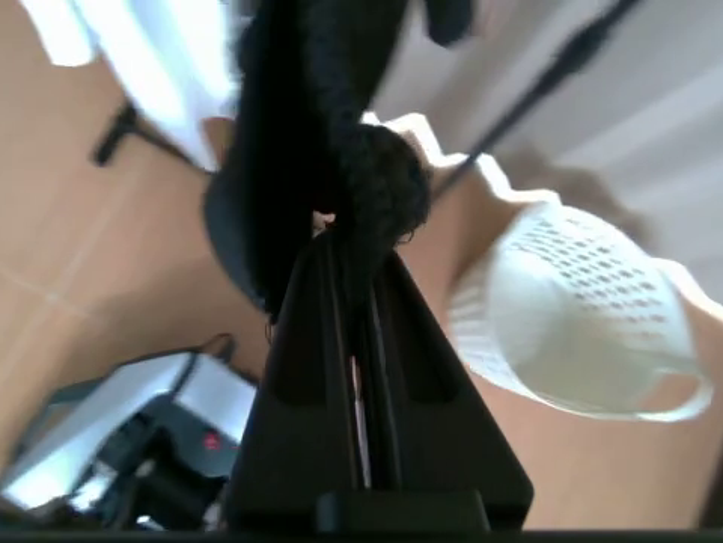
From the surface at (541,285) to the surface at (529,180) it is 0.3 meters.
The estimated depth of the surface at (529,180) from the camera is 1.3 meters.
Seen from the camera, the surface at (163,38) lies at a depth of 0.6 meters.
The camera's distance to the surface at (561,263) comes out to 1.3 meters.
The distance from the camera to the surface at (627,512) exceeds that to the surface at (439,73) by 0.2 meters.
